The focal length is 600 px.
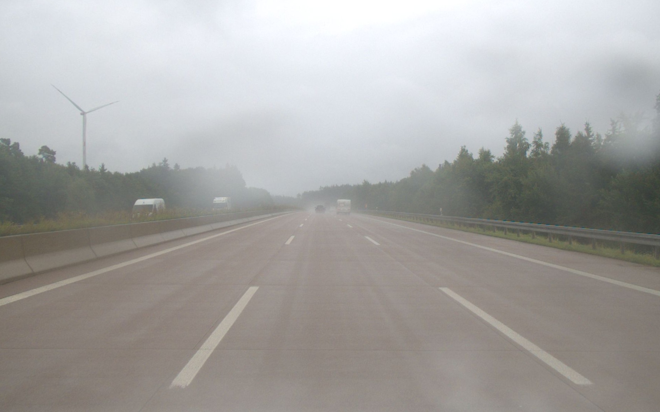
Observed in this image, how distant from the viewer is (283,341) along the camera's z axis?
6.81 metres

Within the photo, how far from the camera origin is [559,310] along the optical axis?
28.5 feet

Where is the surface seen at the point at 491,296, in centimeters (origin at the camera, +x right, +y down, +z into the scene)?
(268, 144, 992)

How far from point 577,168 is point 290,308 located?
2177 inches

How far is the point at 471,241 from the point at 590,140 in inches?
1599

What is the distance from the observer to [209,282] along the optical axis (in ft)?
37.8

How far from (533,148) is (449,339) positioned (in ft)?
245

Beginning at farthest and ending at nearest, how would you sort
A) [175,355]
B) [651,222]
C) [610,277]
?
[651,222], [610,277], [175,355]

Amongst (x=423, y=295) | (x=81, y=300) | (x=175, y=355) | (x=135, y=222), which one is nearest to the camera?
(x=175, y=355)

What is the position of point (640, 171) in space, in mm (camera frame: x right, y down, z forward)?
(24213, -2597, 46245)

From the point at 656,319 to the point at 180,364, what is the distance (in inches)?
254

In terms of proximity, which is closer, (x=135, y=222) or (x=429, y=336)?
(x=429, y=336)

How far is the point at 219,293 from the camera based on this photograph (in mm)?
10291

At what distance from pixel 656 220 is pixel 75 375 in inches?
1843

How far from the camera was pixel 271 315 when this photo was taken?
848 centimetres

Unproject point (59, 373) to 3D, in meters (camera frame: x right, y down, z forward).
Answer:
(-2.44, 1.44, 5.46)

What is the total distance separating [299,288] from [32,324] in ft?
15.3

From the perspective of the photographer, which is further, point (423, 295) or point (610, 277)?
point (610, 277)

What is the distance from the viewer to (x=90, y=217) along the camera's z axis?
62.5 feet

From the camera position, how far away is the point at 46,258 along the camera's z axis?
519 inches

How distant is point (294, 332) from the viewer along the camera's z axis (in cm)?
703

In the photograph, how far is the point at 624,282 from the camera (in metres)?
12.2

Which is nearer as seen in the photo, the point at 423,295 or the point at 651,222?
the point at 423,295
